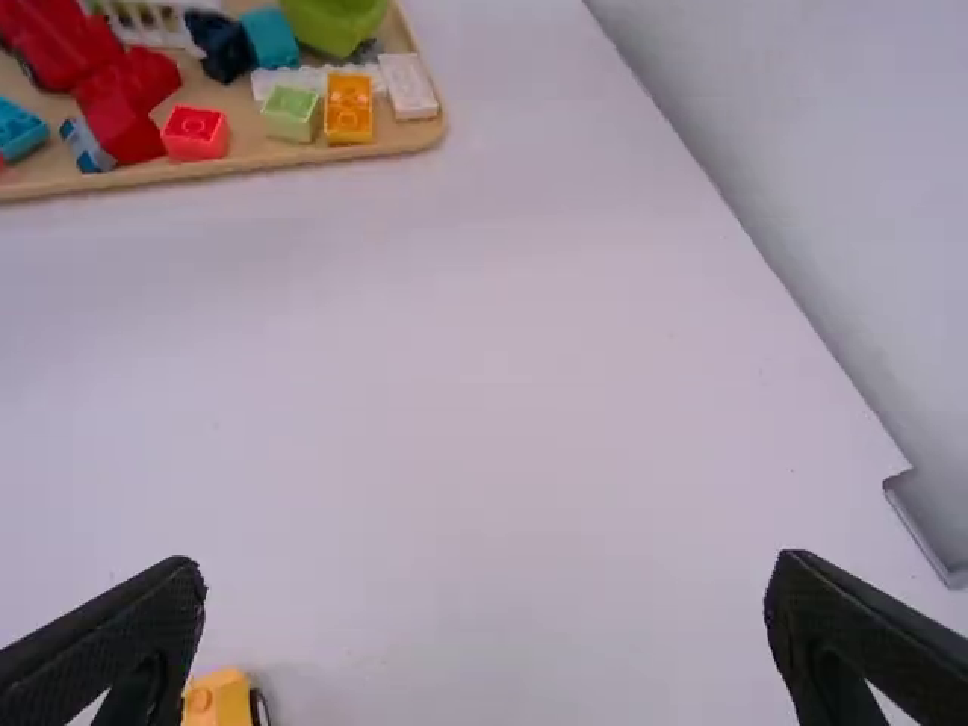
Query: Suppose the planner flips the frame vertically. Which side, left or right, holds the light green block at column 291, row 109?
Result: left
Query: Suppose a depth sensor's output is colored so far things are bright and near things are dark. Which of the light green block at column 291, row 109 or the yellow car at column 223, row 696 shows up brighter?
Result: the light green block
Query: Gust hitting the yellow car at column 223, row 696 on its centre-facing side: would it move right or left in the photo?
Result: left
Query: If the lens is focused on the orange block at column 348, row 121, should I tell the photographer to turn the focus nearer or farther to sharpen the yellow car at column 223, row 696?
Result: nearer
